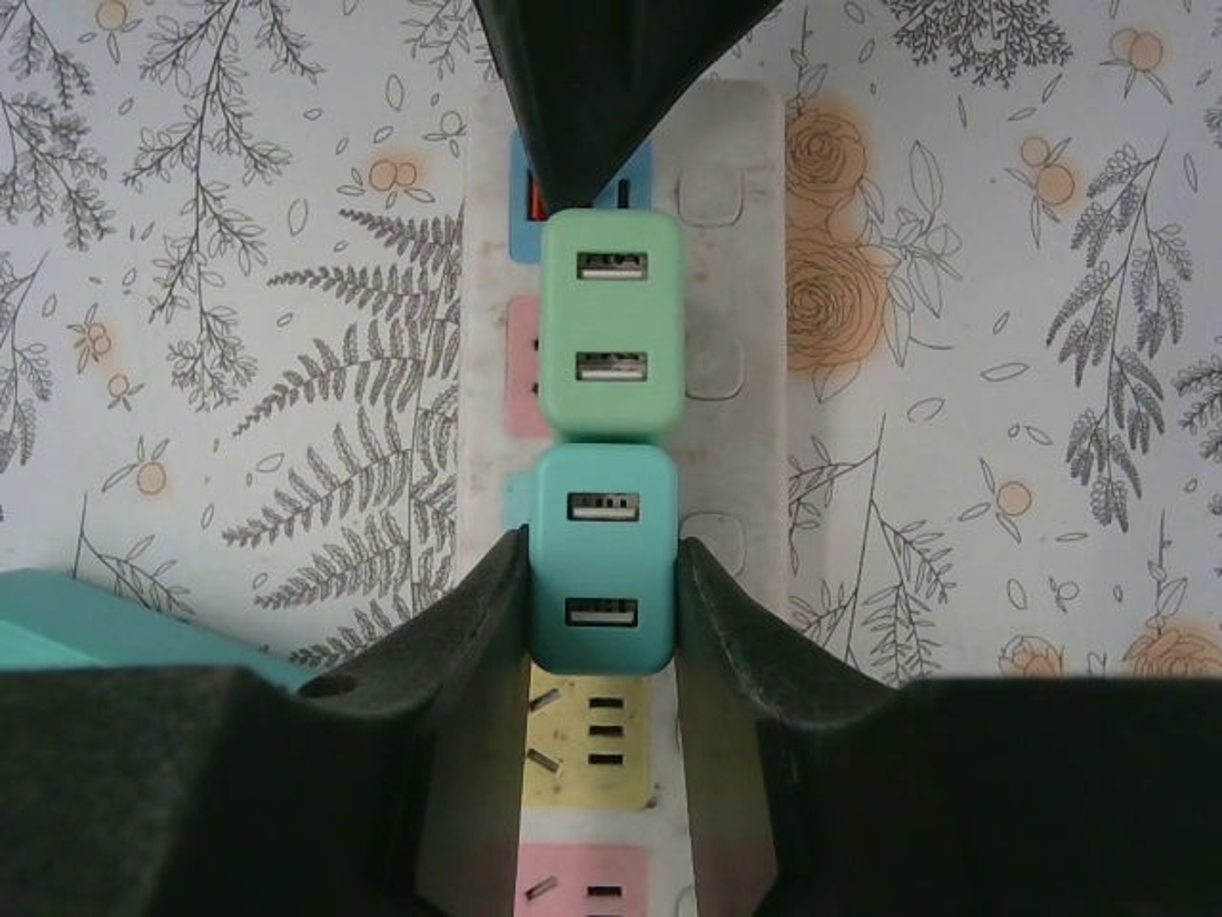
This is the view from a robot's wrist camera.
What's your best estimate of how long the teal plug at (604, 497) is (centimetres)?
3.9 centimeters

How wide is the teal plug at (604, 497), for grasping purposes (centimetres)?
2.5 centimeters

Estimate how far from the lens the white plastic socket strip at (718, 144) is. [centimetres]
18.1 centimeters

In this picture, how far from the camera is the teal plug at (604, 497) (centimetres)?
13.1 centimeters

